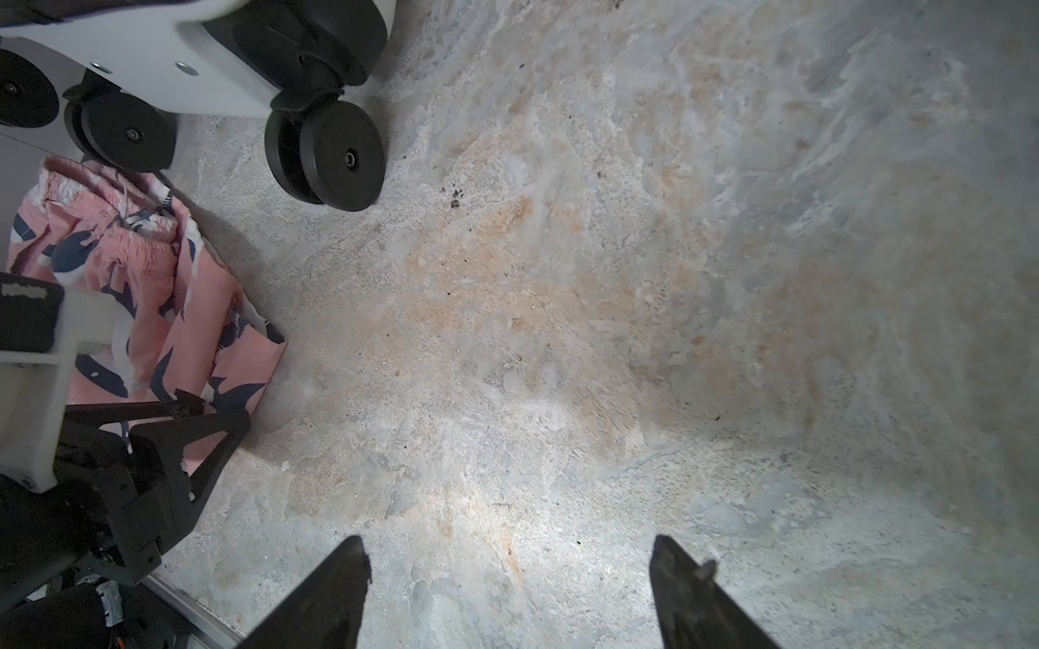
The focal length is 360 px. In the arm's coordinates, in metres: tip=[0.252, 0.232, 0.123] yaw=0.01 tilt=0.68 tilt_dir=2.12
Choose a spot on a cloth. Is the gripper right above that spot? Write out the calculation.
Cloth: at (106, 233)
Spot straight below the gripper: (575, 469)
Error right in the picture: about -0.399 m
Error up in the picture: about 0.170 m
Picture right, in the arm's axes = (cos(yaw), sin(yaw)) = (cos(0.01), sin(0.01)) = (1.000, 0.010)
Picture up, in the arm's axes = (-sin(yaw), cos(yaw)) = (-0.010, 1.000)
Move = error right * picture right + error up * picture up = -0.399 * (1.000, 0.010) + 0.170 * (-0.010, 1.000) = (-0.401, 0.166) m
New position = tip + move = (0.252, 0.232) + (-0.401, 0.166) = (-0.149, 0.398) m
Length of the move = sqrt((-0.401)^2 + 0.166^2) = 0.434 m
Lined up (within 0.02 m)? 0.434 >= 0.02, so no
